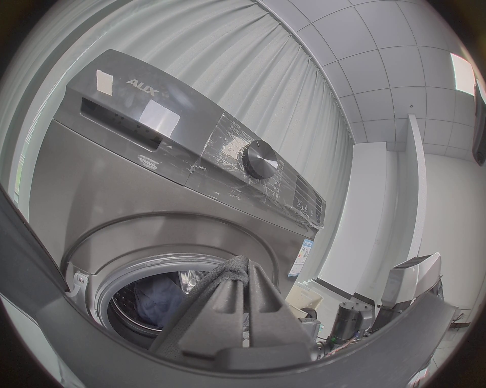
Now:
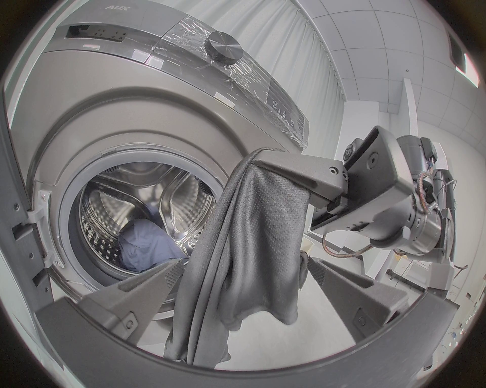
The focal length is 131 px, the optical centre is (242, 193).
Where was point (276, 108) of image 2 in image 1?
[300, 207]
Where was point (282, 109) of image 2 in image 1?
[305, 204]
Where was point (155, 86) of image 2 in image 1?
[194, 210]
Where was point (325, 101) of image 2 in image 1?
[335, 149]
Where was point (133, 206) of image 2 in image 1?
hidden
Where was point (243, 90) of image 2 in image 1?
[274, 202]
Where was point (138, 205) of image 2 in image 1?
hidden
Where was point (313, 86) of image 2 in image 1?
[324, 136]
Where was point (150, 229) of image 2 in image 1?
[166, 287]
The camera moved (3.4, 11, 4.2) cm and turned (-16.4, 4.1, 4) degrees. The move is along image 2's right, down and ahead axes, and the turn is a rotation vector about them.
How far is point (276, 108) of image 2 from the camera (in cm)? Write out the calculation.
In image 1: (300, 207)
Lens distortion: too large to triangulate
Estimated depth ≈ 22.6 cm
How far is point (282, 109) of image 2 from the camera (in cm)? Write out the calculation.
In image 1: (305, 204)
Lens distortion: too large to triangulate
Estimated depth ≈ 23.8 cm
